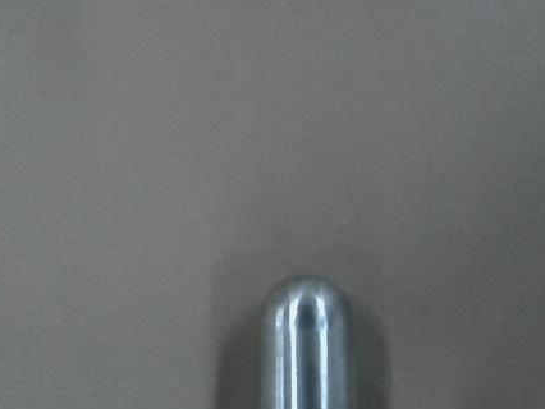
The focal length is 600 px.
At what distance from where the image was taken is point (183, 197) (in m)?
0.169

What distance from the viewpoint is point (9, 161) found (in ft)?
0.555

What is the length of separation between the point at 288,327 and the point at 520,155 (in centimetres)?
8.4

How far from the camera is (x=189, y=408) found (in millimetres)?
162

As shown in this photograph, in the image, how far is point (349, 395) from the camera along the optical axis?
0.153 m

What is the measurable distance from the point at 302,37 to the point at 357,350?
0.091 metres

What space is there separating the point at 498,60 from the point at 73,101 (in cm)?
12.5

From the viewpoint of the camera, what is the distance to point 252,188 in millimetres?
170

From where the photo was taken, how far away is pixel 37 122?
0.560 feet

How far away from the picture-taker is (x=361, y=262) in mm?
168

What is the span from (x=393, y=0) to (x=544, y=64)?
0.049 metres

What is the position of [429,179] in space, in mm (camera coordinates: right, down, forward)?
(45, -7, 171)

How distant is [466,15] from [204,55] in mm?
79

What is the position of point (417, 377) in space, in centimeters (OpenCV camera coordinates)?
(4.0, 4.7, 16.4)

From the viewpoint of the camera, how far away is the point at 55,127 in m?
0.171

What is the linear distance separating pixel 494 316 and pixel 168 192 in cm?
9.8

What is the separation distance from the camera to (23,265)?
16.6cm

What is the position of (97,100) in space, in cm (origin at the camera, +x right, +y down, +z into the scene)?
(-5.1, -3.0, 17.2)
